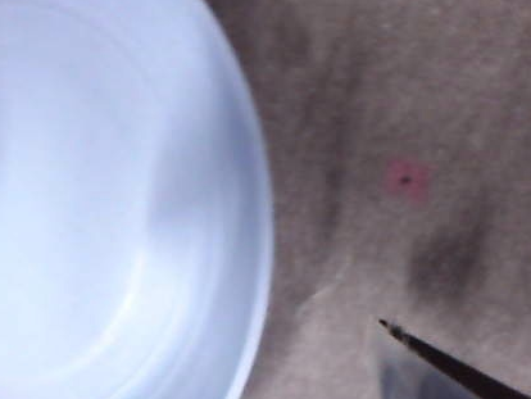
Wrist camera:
For a straight-on approach to the blue plate at x=7, y=209, shift the end effector 0.06 m to the left and 0.00 m up.
The approach depth from the fingertips to the blue plate at x=7, y=209 is about 0.07 m.
